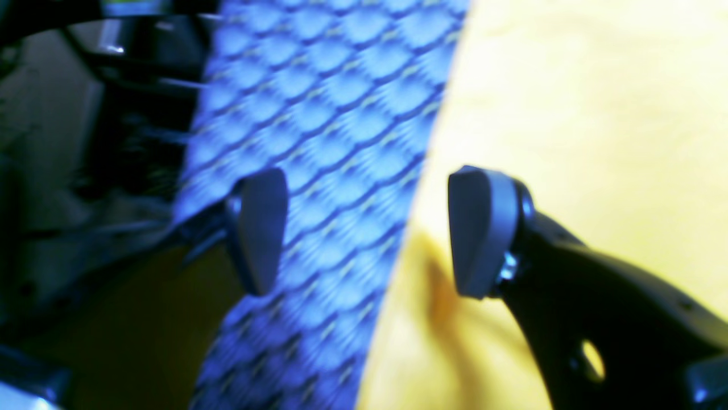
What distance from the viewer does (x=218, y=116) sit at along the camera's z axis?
0.743 ft

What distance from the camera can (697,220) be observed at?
0.139m

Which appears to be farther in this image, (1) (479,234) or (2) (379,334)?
(2) (379,334)

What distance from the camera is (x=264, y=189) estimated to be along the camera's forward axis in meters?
0.092

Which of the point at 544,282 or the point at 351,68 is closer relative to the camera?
the point at 544,282

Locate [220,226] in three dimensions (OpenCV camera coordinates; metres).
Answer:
(-0.038, 0.005, 0.079)

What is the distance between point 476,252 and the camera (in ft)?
0.264

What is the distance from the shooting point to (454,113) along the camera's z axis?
174 millimetres

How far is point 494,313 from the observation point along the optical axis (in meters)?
0.163

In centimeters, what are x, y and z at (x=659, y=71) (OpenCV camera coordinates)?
(13.9, -6.6, 14.6)

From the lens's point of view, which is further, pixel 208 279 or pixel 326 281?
pixel 326 281

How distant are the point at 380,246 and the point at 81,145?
115.4cm

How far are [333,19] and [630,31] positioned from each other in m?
0.167

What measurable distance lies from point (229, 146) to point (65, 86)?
6.361 feet

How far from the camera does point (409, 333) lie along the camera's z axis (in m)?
0.176

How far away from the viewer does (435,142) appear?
6.96 inches

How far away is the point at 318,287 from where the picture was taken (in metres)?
0.197

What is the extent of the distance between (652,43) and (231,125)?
0.250 meters

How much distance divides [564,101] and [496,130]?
35 mm

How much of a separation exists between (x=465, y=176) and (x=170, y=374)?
8.7 cm

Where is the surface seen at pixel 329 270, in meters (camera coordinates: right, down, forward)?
(-0.026, 0.039, 0.195)
